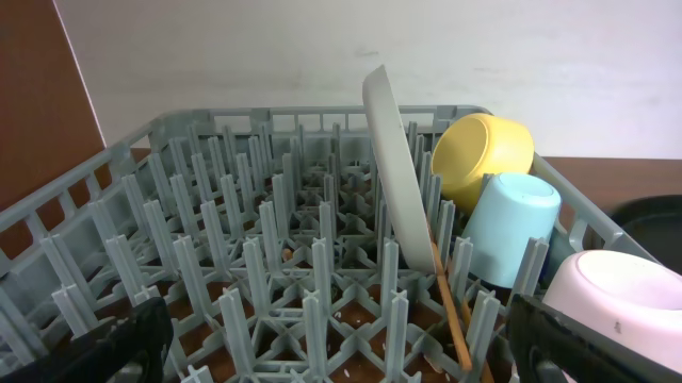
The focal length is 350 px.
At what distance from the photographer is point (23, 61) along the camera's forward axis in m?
0.517

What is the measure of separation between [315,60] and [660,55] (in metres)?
0.520

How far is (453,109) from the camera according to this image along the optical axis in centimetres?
51.5

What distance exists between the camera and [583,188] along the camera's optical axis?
1.641 feet

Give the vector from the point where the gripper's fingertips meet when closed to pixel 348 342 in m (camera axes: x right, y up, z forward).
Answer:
(0.006, -0.078, 0.163)

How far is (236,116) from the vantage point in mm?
554

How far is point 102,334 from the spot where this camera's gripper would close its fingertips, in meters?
0.055

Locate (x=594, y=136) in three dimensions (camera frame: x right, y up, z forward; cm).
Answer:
(42.5, 9.5, 57.8)

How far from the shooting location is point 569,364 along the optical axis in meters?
0.071

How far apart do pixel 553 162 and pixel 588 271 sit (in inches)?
18.96

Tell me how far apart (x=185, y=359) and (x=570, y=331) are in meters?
0.263

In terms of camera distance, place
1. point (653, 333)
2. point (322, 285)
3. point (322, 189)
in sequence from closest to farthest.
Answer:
point (653, 333), point (322, 285), point (322, 189)

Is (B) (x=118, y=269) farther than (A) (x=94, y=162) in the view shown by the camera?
No

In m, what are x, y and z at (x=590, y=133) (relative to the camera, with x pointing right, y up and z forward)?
(0.419, 0.100, 0.577)

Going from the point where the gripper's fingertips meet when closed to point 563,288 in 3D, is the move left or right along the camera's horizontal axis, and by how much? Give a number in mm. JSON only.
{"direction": "right", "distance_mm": 118}

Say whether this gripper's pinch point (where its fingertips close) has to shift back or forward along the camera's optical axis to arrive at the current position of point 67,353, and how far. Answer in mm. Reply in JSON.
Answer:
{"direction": "back", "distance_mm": 31}

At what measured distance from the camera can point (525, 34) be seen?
516 millimetres

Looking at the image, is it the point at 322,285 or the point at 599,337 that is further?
the point at 322,285

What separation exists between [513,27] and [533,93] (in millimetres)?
110

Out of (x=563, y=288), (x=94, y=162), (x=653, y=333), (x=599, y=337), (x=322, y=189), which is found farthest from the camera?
(x=322, y=189)

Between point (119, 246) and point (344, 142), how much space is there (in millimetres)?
356

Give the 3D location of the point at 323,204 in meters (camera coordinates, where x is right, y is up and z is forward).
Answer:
(-0.017, -0.011, 0.314)

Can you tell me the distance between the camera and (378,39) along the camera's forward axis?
543 millimetres

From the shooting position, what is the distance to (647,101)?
21.40 inches

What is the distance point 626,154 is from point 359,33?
0.498 meters

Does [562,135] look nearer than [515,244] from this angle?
No

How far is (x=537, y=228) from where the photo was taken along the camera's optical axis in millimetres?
275
